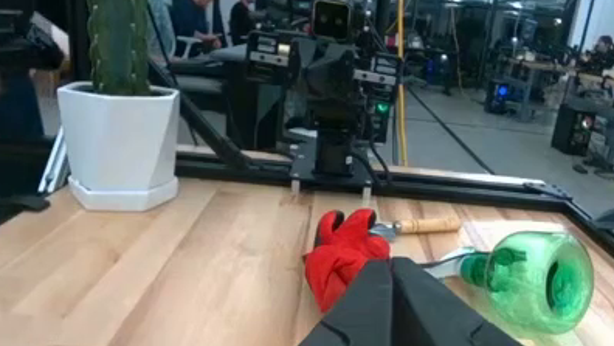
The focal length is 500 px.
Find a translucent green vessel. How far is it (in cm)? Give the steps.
Position in the image: (534, 275)
Opposite edges: (496, 309), (546, 231)
Span in pixels = √((546 − 496)² + (309 − 231)²) = 93 px
Actual span ≈ 8.3 cm
Distance = focal length × actual span / span in pixels = 500 × 8.3 / 93 = 44.6 cm
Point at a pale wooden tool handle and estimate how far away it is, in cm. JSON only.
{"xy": [444, 224], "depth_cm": 66.3}
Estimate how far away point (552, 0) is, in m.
5.807
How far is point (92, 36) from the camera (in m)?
0.573
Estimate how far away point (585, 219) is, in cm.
72.1
